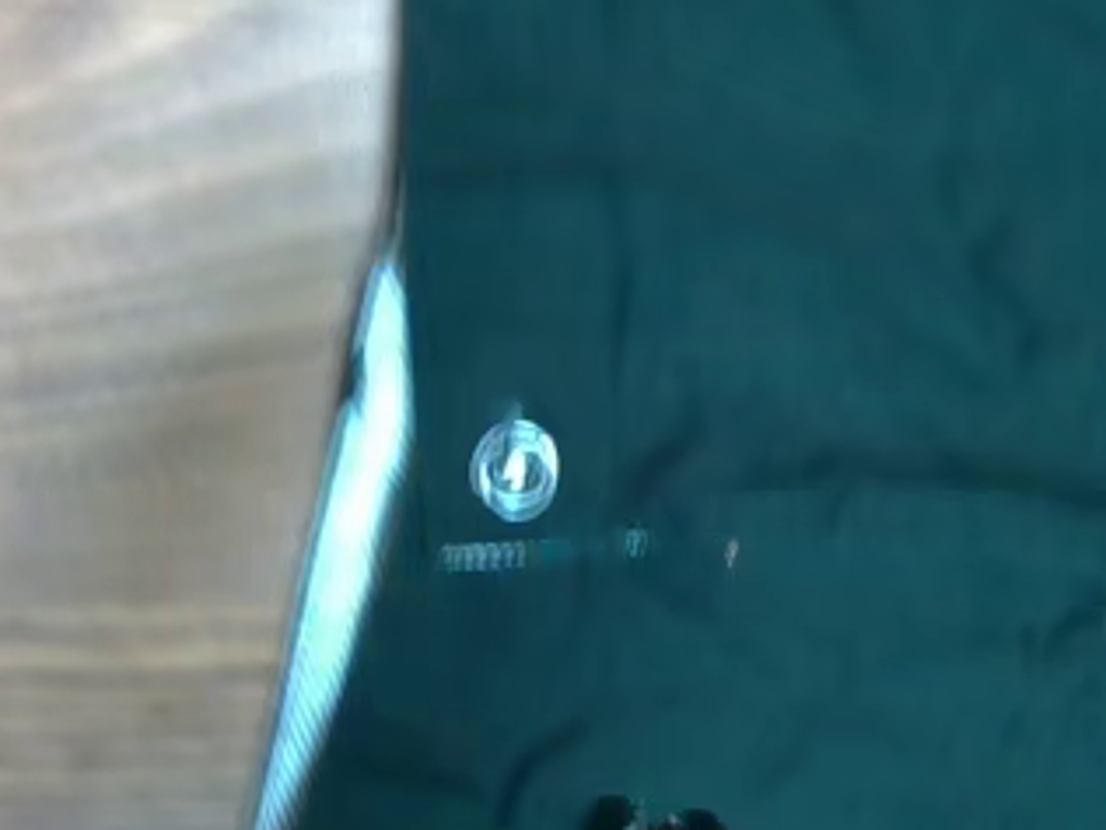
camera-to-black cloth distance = 26.2 centimetres.
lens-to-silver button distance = 24.1 centimetres.
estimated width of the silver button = 2.0 centimetres.
